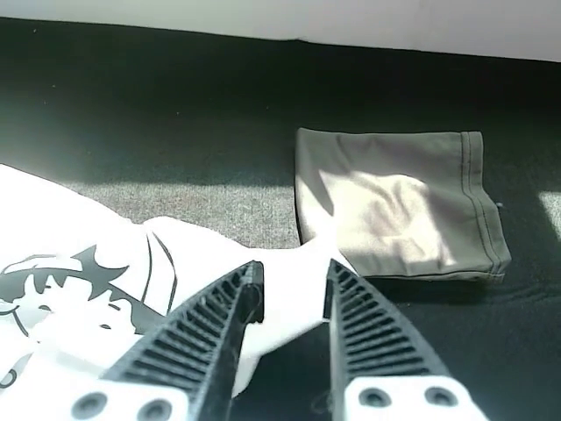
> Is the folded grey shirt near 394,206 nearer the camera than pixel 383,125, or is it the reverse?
the folded grey shirt near 394,206
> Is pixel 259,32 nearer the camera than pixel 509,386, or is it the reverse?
pixel 509,386
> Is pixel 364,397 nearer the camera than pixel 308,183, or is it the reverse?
pixel 364,397
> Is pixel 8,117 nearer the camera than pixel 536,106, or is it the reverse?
pixel 8,117
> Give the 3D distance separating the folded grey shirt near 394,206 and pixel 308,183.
8.0 centimeters
